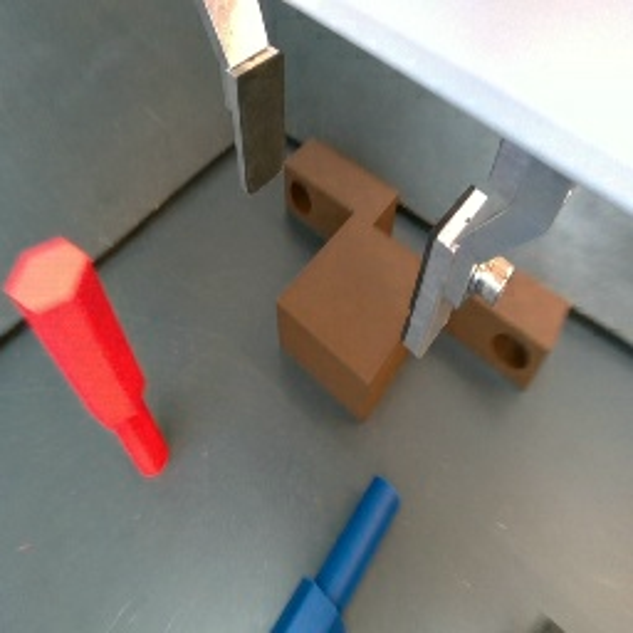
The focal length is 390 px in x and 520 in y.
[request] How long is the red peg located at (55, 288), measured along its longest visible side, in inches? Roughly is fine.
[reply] My estimate is 4 inches.
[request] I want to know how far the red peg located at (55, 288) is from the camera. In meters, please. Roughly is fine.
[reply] Its depth is about 0.11 meters.
